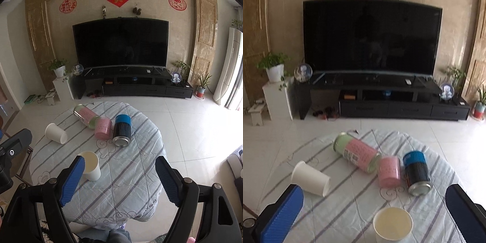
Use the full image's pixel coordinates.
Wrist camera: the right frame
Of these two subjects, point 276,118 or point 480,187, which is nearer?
point 480,187

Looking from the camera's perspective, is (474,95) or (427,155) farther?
(474,95)

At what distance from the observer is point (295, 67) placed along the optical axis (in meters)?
1.866

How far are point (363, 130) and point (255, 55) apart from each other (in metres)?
1.907

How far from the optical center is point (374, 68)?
187.4 cm

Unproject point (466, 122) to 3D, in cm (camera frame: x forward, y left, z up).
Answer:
(200.5, -131.9, 1.2)

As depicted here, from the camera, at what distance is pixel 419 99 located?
1908mm

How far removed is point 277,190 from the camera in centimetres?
40.4

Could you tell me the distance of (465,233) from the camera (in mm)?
72

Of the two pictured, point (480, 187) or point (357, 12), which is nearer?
point (480, 187)

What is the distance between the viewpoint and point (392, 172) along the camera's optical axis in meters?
0.414

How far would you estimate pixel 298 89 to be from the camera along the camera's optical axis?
5.792ft

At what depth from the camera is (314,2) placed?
4.587ft

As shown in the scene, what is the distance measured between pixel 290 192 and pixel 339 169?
397mm

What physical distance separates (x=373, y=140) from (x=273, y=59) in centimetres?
157.9

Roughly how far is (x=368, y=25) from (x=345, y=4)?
12.98 inches

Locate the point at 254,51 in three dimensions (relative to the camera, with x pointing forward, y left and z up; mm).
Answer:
(1692, 1321, 864)
